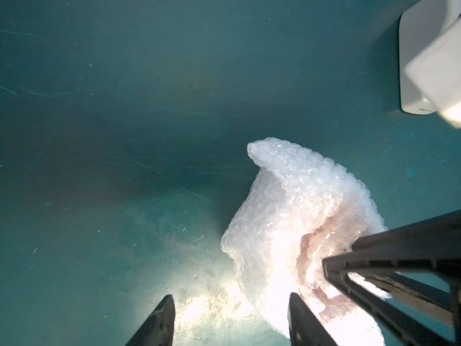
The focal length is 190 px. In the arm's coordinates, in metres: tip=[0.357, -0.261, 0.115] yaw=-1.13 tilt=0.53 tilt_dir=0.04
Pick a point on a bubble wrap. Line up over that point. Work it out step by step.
Bubble wrap: pixel (308, 208)
Where the gripper would land: (210, 232)
Error right in the picture ~ 0.052 m
Error up in the picture ~ 0.032 m
Picture right, in the arm's axes = (cos(yaw), sin(yaw)) = (cos(-1.13), sin(-1.13)) = (0.427, -0.904)
Picture up, in the arm's axes = (-sin(yaw), cos(yaw)) = (0.904, 0.427)
Move = error right * picture right + error up * picture up = 0.052 * (0.427, -0.904) + 0.032 * (0.904, 0.427) = (0.051, -0.033) m
New position = tip + move = (0.357, -0.261) + (0.051, -0.033) = (0.408, -0.294) m
Distance to move = sqrt(0.051**2 + (-0.033)**2) = 0.061 m
Lined up before the move (within 0.02 m)? 0.061 >= 0.02, so no
